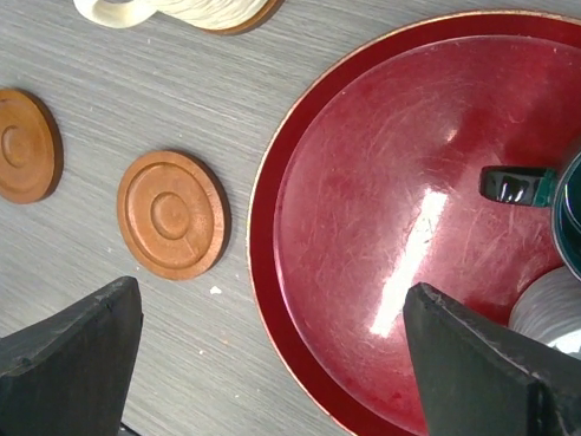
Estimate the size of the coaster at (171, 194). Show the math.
Actual size: about 10.8 cm
Opposite edges: (173, 151), (173, 279)
Apparent size = 279 - 151 = 128 px
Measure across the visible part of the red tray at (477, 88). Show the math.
Actual size: about 29.1 cm
Opposite edges: (295, 376), (574, 19)
Apparent size = sqrt((574 - 295)^2 + (376 - 19)^2) = 453 px
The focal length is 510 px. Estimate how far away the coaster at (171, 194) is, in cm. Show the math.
Depth = focal length * actual size / apparent size = 510 * 10.8 / 128 = 43.0 cm
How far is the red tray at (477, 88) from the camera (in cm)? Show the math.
Depth = focal length * actual size / apparent size = 510 * 29.1 / 453 = 32.8 cm
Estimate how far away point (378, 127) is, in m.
0.343
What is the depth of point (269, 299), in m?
0.393
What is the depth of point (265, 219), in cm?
38.3
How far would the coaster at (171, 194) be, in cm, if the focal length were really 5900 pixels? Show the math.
Depth = focal length * actual size / apparent size = 5900 * 10.8 / 128 = 497.8 cm
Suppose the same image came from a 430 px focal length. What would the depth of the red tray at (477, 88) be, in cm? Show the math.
Depth = focal length * actual size / apparent size = 430 * 29.1 / 453 = 27.6 cm
